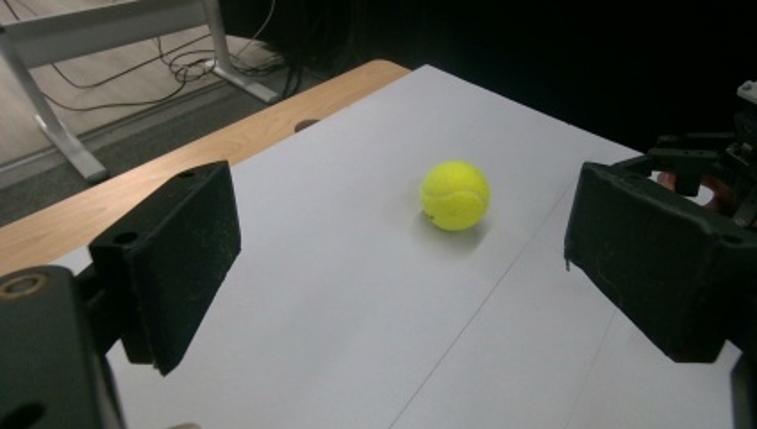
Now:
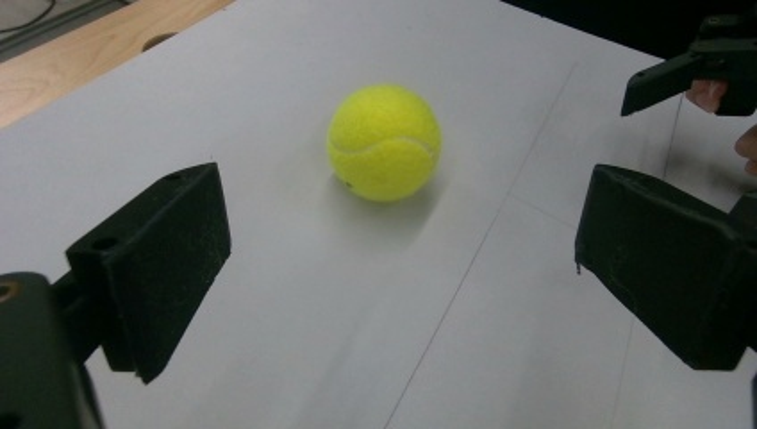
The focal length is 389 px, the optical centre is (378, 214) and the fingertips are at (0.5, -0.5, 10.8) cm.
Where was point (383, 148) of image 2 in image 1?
[456, 195]
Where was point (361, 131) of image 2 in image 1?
[444, 185]
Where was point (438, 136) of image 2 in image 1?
[488, 193]
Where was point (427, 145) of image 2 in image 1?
[481, 197]
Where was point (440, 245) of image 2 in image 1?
[484, 262]
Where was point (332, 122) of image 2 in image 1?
[425, 180]
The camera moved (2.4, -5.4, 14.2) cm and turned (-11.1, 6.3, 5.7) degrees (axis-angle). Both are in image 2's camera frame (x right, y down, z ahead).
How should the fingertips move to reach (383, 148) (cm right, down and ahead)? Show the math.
Match in image 1: (456, 195)
Lens distortion: small
With the camera's turn undone = (456, 195) rotated by (11.1, -6.3, -5.7) degrees = (408, 113)
Shift in y = 113 - 148 = -35 px
Pixels from centre = 113 - 214 = -101 px
Depth = (focal length · move down - pixels from centre · move ahead) / shift = (389 · (-5.4) - (-101) · 14.2) / (-35) = (-2100.6 - (-1434.2)) / (-35) = -666.4 / (-35) = 19.0 cm
Right of the camera = (x - centre x) · depth / focal length = (383 - 378) · 19.0 / 389 = 0.2 cm
Down from the camera = (y - centre y) · depth / focal length = (148 - 214) · 19.0 / 389 = -3.2 cm
Offset = (right, down, depth) - fingertips = (0.2, -3.2, 19.0) - (0.5, -0.5, 10.8) = (-0.3, -2.7, 8.2) cm
Between the fingers? no
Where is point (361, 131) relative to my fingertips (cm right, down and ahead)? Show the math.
Match in image 1: (444, 185)
Lens distortion: small
With the camera's turn undone = (444, 185) rotated by (11.1, -6.3, -5.7) degrees = (395, 103)
Shift in x = 395 - 361 = 34 px
Pixels from centre = 395 - 378 = 17 px
Depth = (focal length · move right - pixels from centre · move ahead) / shift = (389 · 2.4 - 17 · 14.2) / 34 = (933.6 - 241.4) / 34 = 692.2 / 34 = 20.4 cm
Right of the camera = (x - centre x) · depth / focal length = (361 - 378) · 20.4 / 389 = -0.9 cm
Down from the camera = (y - centre y) · depth / focal length = (131 - 214) · 20.4 / 389 = -4.4 cm
Offset = (right, down, depth) - fingertips = (-0.9, -4.4, 20.4) - (0.5, -0.5, 10.8) = (-1.4, -3.9, 9.6) cm
Between the fingers? no
